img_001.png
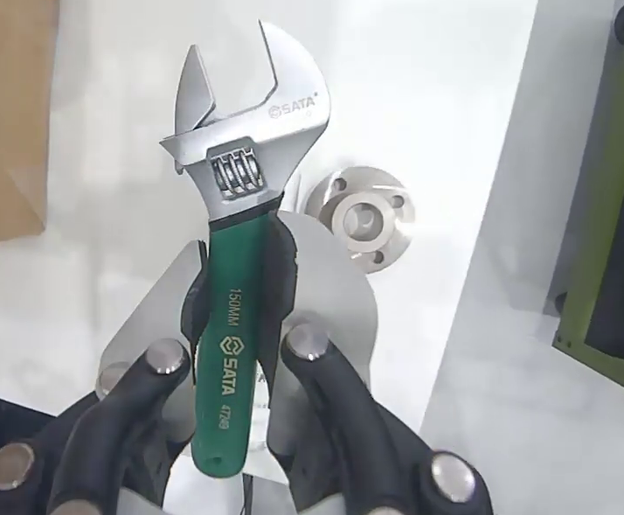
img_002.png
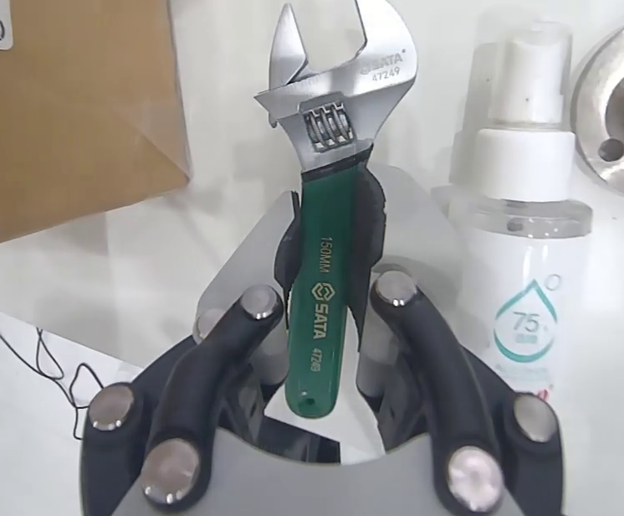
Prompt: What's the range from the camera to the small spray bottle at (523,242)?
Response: 9.9 centimeters

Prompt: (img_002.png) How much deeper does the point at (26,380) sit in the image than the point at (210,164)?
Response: 134.3 centimeters

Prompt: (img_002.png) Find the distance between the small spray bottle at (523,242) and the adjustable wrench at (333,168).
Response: 5.6 centimeters

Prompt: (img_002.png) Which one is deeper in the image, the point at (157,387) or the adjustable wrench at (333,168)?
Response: the adjustable wrench at (333,168)

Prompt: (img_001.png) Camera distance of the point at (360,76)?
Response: 21.7 centimeters

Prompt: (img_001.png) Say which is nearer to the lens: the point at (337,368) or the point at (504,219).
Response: the point at (337,368)

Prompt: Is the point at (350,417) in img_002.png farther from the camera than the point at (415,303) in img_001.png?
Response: no

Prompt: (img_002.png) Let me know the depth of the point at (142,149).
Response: 15.6 centimeters

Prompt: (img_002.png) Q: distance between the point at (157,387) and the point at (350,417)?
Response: 12.7 centimeters

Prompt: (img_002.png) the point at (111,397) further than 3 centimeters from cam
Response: yes

